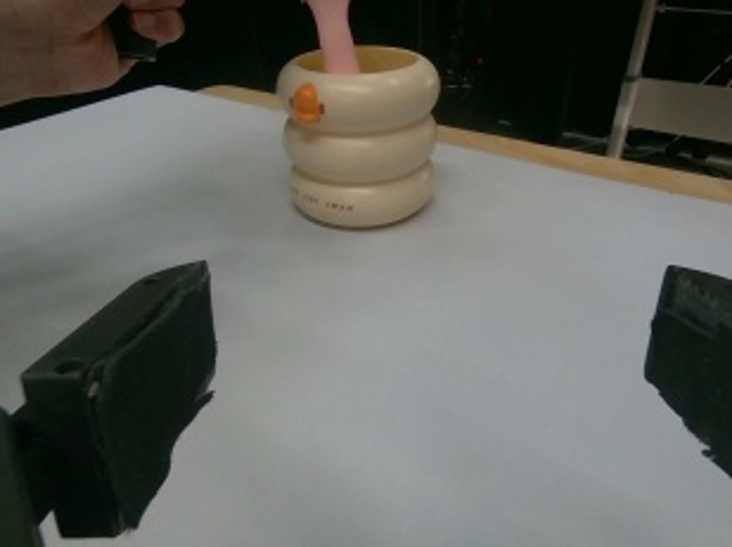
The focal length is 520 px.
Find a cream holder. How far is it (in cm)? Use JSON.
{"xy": [358, 126], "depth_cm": 29.9}
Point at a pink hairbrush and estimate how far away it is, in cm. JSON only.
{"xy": [332, 31], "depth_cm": 30.4}
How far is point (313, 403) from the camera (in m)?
0.221
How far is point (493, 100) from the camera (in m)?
2.104
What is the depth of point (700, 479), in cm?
18.6
